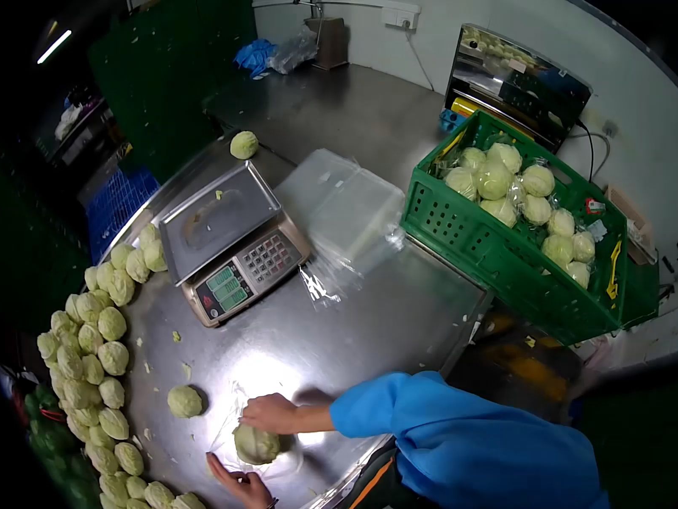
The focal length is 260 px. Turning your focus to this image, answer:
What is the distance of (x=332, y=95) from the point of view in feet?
4.42

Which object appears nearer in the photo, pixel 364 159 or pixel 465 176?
pixel 465 176

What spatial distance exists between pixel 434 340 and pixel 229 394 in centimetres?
51.6

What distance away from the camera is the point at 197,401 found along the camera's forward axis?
1.634 ft

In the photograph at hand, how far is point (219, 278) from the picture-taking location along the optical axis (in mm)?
595

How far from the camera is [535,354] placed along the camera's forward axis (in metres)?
1.18

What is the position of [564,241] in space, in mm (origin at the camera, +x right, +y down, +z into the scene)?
(622, -35, 526)

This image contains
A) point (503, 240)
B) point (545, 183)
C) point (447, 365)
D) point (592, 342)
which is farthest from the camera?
point (592, 342)

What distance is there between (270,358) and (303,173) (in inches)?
21.30

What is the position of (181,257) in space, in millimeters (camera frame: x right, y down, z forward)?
(-412, 10, 588)

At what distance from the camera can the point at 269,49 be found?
1354 mm

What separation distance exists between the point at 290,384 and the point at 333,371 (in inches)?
4.13

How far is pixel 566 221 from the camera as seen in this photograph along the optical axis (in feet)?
1.87

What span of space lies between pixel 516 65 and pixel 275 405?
1.12m

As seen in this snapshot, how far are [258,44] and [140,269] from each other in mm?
1615

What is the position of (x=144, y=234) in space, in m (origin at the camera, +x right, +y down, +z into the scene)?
(-0.655, -0.062, 0.688)

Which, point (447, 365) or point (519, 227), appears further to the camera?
point (519, 227)

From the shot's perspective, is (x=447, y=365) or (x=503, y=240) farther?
(x=447, y=365)

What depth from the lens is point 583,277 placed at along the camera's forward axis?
1.546 feet

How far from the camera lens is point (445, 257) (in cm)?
63.3

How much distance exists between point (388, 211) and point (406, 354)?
0.38 m

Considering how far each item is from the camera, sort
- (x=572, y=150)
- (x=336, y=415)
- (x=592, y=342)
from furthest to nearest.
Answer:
(x=592, y=342)
(x=572, y=150)
(x=336, y=415)

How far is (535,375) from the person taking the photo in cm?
113.2
